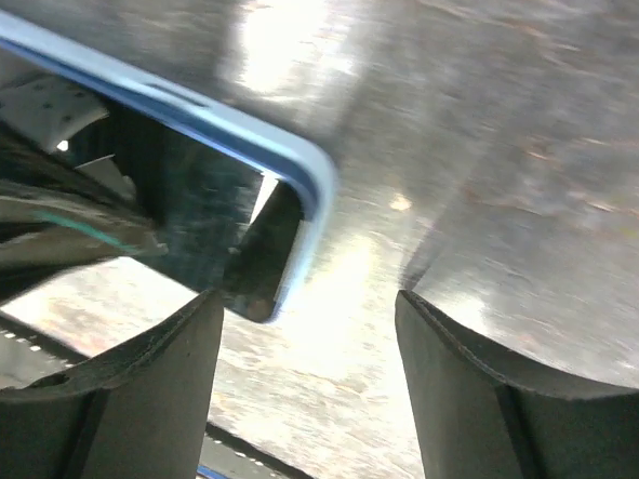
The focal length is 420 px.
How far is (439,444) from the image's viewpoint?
100 mm

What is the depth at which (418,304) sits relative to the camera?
0.407 ft

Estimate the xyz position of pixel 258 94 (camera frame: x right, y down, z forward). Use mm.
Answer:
(-18, -42, 122)

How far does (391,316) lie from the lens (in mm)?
164

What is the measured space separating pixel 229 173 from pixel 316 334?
0.294ft

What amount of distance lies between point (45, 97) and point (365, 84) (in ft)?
0.325

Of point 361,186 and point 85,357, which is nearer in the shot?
point 361,186

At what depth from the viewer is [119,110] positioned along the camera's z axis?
12.2 cm

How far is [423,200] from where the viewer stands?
0.421 ft

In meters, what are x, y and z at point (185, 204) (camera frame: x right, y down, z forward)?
(-0.043, -0.011, 0.135)

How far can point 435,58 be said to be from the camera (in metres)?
0.103

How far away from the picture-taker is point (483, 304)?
0.481 feet

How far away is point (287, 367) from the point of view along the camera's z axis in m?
0.208

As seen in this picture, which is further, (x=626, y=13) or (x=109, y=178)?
(x=109, y=178)

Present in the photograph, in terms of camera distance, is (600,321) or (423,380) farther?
(600,321)

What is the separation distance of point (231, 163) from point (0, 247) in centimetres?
6.1

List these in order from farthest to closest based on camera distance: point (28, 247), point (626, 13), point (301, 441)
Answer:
point (301, 441) > point (28, 247) > point (626, 13)

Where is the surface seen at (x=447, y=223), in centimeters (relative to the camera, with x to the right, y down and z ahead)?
(3.9, -0.5, 13.1)

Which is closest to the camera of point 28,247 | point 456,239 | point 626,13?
point 626,13

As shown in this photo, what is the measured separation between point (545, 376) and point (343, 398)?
0.493 ft

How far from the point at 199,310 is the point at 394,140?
0.073 meters

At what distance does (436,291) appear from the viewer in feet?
0.489

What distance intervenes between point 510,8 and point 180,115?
8.6 cm
